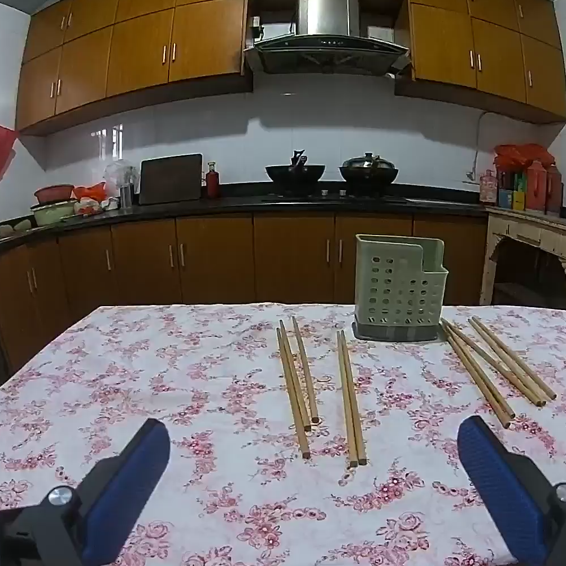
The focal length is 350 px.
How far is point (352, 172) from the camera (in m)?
1.692
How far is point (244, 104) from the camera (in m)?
1.799
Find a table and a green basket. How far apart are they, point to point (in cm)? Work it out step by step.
Table: pixel (35, 426), depth ≈ 27.4 cm
Green basket: pixel (399, 285), depth ≈ 46.9 cm
Offset in the image plane ≈ 45.3 cm
Depth offset = 46.9 − 27.4 = 19.5 cm
Total distance = √(offset in the image plane² + depth offset²) = √(45.3² + 19.5²) = 49.3 cm
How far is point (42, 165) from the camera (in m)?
1.780
